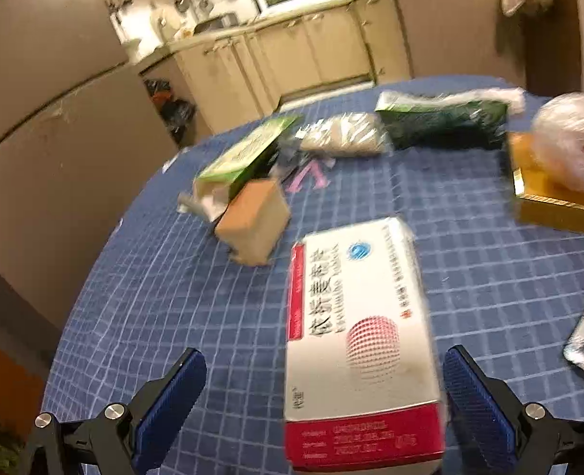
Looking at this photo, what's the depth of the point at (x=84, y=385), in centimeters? 17.1 cm
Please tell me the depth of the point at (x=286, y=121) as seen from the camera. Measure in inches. 11.6 in
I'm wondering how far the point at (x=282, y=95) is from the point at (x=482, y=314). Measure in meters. 2.640 m
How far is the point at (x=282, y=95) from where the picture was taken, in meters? 2.404 m
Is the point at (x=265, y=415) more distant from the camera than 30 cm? No
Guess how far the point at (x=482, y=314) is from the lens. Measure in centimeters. 11.3 cm
